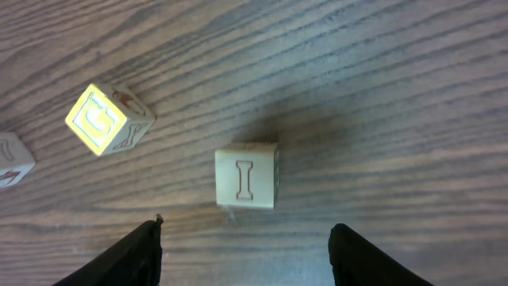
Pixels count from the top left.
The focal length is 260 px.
Relative to the pale wooden cube at (17, 158), is the yellow-faced cube at (109, 119) on the left or the right in the image?
right
Moving 6 cm along the pointing direction, do the gripper's fingertips undershoot the pale wooden cube at (17, 158)?
yes
